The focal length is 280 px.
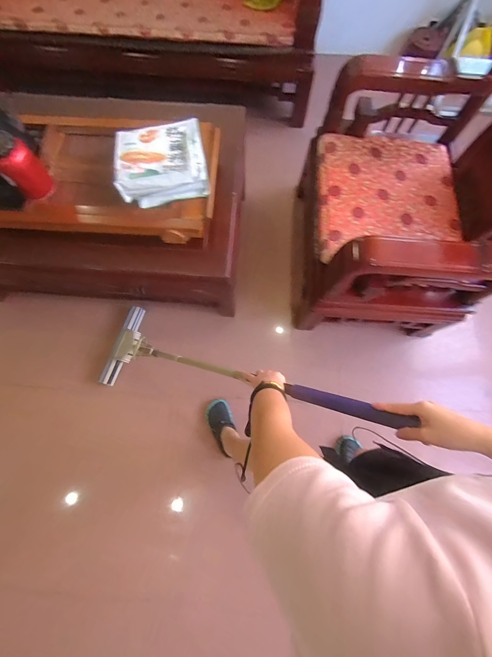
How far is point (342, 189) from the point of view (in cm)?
108.3

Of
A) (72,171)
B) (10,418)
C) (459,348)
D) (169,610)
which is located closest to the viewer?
(72,171)

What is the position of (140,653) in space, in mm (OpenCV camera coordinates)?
(-395, 1213, 1027)

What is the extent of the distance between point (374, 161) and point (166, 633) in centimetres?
202.0

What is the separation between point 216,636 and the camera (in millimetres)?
1050

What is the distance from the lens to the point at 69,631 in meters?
1.025

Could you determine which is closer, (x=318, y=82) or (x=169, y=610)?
(x=169, y=610)

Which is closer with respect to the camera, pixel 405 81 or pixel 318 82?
pixel 405 81

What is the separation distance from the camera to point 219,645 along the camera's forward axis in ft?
3.393

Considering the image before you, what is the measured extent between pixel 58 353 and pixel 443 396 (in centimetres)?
267.2

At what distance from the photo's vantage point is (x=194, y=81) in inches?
57.17

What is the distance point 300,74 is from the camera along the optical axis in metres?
1.395

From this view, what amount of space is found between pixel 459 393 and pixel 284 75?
2.454 m

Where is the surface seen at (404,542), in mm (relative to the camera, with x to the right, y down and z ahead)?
(70, 94, 121)

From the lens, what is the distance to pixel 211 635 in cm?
105.2

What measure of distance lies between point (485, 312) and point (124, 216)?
2.516 meters

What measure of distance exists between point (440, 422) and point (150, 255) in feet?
3.029

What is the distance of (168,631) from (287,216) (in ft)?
6.491

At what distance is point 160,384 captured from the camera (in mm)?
1293

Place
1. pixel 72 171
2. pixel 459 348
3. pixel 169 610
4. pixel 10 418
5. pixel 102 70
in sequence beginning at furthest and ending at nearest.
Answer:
pixel 459 348 > pixel 102 70 > pixel 10 418 > pixel 169 610 > pixel 72 171

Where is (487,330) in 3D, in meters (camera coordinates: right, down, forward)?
(1.841, 0.013, 2.093)

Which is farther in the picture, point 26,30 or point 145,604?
point 26,30

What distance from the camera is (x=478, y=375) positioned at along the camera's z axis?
2122 millimetres
